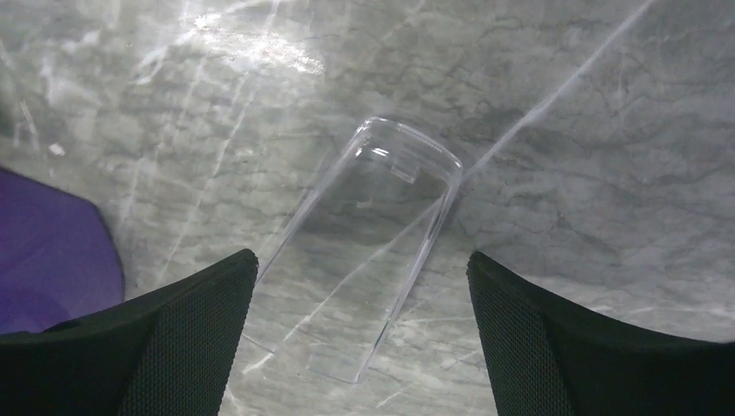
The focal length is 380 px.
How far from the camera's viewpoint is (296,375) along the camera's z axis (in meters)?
0.244

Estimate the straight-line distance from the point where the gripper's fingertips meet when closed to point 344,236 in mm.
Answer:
14

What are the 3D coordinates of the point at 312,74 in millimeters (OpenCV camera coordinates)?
(-20, -42, 120)

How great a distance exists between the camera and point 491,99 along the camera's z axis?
0.370ft

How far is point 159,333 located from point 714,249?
16.8 cm

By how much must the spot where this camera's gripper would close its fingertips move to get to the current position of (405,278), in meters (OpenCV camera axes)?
(0.019, 0.013, 0.018)

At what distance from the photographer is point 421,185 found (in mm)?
136

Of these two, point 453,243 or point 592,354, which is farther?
point 453,243

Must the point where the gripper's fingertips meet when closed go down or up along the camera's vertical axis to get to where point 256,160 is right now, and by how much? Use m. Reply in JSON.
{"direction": "up", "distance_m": 0.036}

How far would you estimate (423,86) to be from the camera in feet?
0.376

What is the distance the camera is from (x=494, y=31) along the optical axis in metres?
0.102

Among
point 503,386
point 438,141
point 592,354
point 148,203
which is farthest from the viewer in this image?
point 148,203

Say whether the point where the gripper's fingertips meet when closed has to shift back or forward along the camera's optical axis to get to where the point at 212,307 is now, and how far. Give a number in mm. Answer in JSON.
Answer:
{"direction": "back", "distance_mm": 42}

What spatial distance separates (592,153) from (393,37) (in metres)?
0.070

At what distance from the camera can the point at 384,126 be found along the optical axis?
0.126m

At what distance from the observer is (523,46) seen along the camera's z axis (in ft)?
0.335

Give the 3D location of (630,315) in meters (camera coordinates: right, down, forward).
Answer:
(0.104, 0.044, 0.151)

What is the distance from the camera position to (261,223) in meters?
0.166

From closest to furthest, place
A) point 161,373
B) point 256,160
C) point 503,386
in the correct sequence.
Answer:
1. point 161,373
2. point 503,386
3. point 256,160

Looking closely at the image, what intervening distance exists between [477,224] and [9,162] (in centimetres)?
22.0

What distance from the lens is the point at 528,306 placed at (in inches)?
3.44

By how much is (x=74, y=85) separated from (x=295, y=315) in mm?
141

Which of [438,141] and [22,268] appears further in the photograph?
[22,268]

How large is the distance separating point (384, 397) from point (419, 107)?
0.626ft

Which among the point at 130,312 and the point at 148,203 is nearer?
the point at 130,312

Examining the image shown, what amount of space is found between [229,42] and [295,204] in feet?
0.209

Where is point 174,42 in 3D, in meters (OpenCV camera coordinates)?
(-0.066, -0.054, 0.124)
